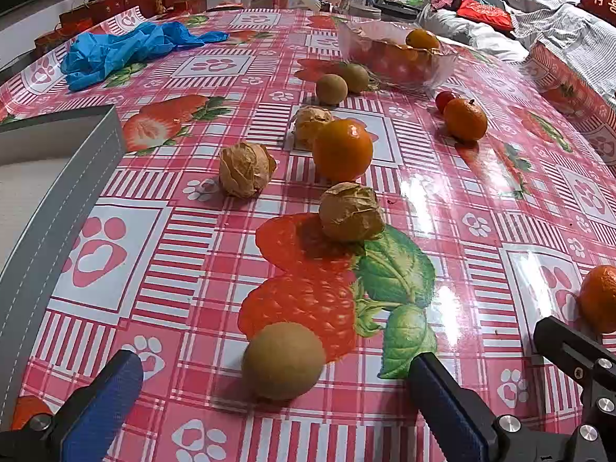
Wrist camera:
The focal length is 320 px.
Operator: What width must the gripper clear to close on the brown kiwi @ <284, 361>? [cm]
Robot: 2.8 cm, roughly.
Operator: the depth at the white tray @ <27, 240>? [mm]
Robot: Its depth is about 107 mm.
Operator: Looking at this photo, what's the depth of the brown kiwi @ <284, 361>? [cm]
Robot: That's 9.5 cm.
